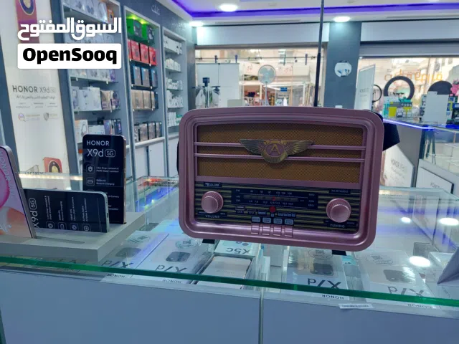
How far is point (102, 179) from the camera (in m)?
0.55
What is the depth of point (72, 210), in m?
0.51
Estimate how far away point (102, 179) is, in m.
0.55
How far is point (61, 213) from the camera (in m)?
0.51
